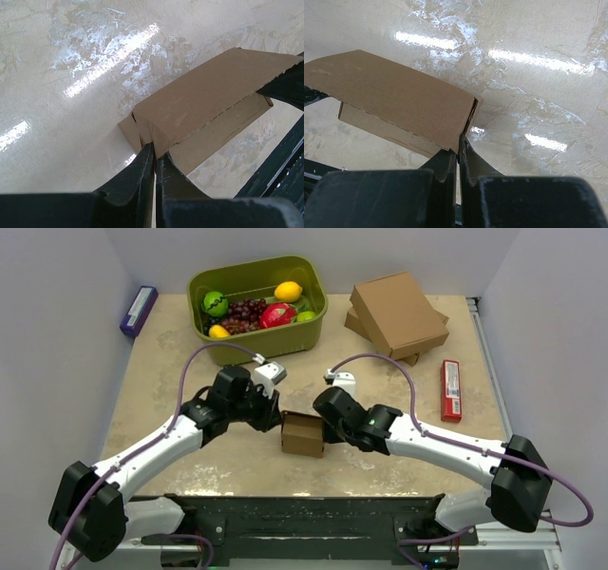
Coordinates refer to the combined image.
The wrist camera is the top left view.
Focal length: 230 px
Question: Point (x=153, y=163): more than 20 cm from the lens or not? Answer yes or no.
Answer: no

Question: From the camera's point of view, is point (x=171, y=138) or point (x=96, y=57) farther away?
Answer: point (x=96, y=57)

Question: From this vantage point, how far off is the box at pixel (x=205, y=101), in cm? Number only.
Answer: 13.5

